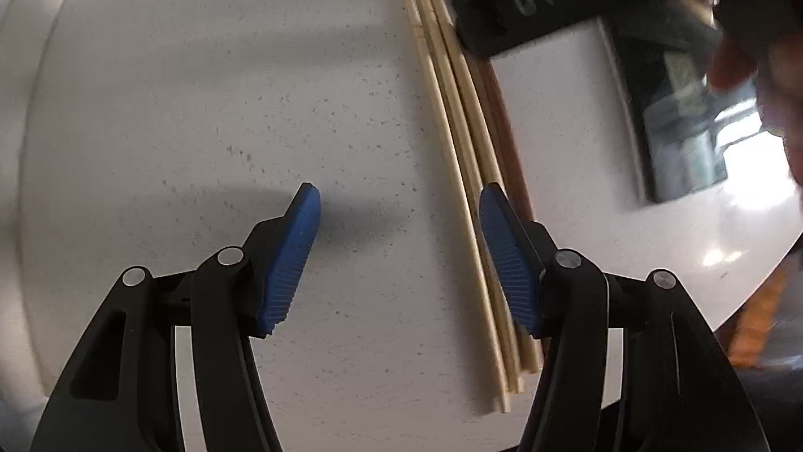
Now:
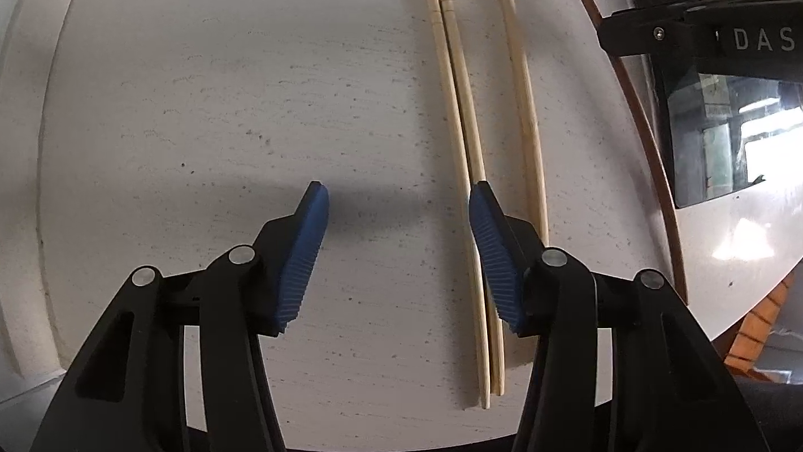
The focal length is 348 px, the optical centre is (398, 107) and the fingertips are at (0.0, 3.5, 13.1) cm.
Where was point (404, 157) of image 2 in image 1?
[385, 167]
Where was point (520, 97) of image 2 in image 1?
[495, 106]
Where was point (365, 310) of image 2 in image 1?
[355, 325]
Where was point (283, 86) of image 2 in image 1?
[262, 103]
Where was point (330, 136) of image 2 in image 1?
[310, 150]
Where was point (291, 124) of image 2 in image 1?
[272, 139]
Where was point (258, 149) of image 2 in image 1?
[239, 165]
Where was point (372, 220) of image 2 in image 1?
[355, 231]
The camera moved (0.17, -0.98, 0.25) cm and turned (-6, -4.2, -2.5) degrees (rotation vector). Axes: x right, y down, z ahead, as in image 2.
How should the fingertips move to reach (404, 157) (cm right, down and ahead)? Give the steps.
In image 1: (385, 167)
Lens distortion: small
Corrected for the turn = (385, 167) rotated by (6, 4.2, 2.5) degrees = (409, 130)
Parallax in y = 130 - 157 = -27 px
Pixels from centre = 130 - 107 = 23 px
Depth = (focal length * move down - pixels from centre * move ahead) / parallax = (348 * (-0.98) - 23 * 0.25) / (-27) = (-341.04 - 5.75) / (-27) = -346.79 / (-27) = 12.8 cm
Right of the camera = (x - centre x) * depth / focal length = (404 - 398) * 12.8 / 348 = 0.2 cm
Down from the camera = (y - centre y) * depth / focal length = (157 - 107) * 12.8 / 348 = 1.8 cm
Offset = (right, down, depth) - fingertips = (0.2, 1.8, 12.8) - (0.0, 3.5, 13.1) = (0.2, -1.7, -0.3) cm
Between the fingers? maybe
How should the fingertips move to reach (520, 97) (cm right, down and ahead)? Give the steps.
In image 1: (495, 106)
Lens distortion: small
Corrected for the turn = (495, 106) rotated by (6, 4.2, 2.5) degrees = (524, 74)
Parallax in y = 74 - 97 = -23 px
Pixels from centre = 74 - 107 = -33 px
Depth = (focal length * move down - pixels from centre * move ahead) / parallax = (348 * (-0.98) - (-33) * 0.25) / (-23) = (-341.04 - (-8.25)) / (-23) = -332.79 / (-23) = 14.5 cm
Right of the camera ~ 5.3 cm
Down from the camera ~ -0.5 cm
Offset = (right, down, depth) - fingertips = (5.3, -0.5, 14.5) - (0.0, 3.5, 13.1) = (5.3, -4.0, 1.4) cm
Between the fingers? no
